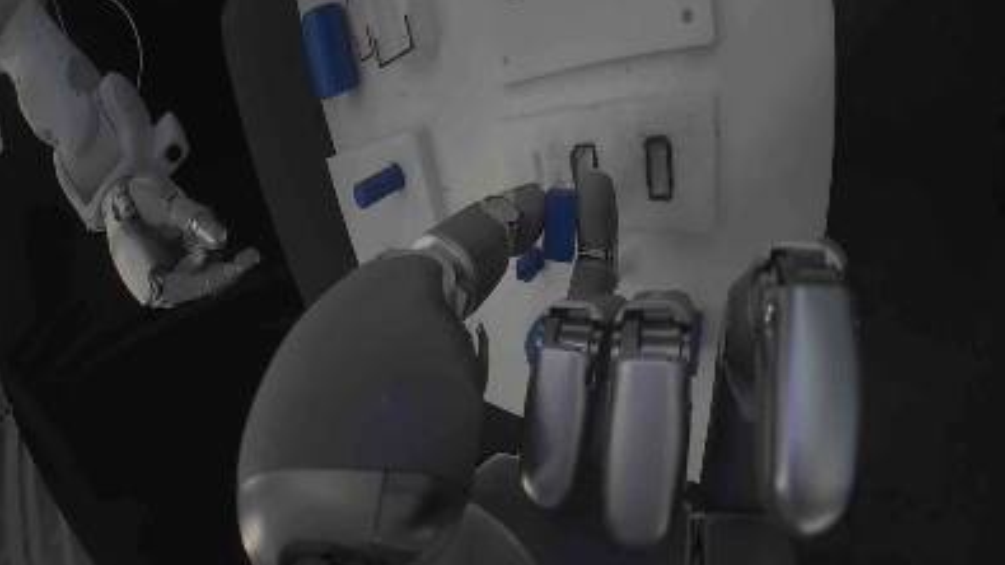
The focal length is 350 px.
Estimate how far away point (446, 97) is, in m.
0.21
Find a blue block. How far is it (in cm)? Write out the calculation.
Pixel: (326, 44)
Opposite edges: (318, 9), (339, 93)
Span in pixels = √((339 - 318)² + (93 - 9)²) = 87 px
Real span ≈ 5.8 cm
Distance from the camera = focal length · real span / span in pixels = 350 · 5.8 / 87 = 23.3 cm
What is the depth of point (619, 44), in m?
0.13
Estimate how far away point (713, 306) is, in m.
0.16
